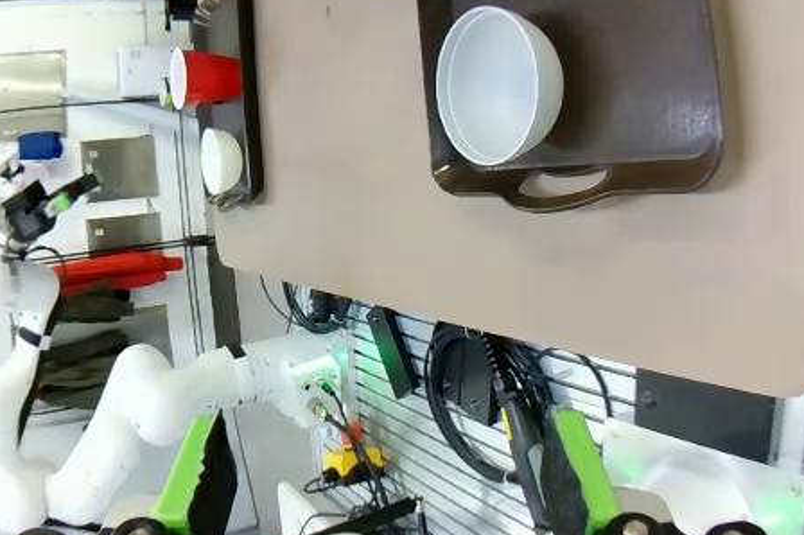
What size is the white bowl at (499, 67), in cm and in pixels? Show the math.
Physical span ≈ 11.2 cm
Edge pixels: (499, 9), (499, 164)
Span in the image = 164 - 9 = 155 px
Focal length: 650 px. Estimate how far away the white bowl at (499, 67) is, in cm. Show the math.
Distance from the camera = focal length · physical span / span in the image = 650 · 11.2 / 155 = 47.0 cm
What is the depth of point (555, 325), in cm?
49.9
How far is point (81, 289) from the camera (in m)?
4.15
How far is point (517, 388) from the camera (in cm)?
73.4
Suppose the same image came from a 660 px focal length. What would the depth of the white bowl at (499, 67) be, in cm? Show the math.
Distance from the camera = focal length · physical span / span in the image = 660 · 11.2 / 155 = 47.7 cm
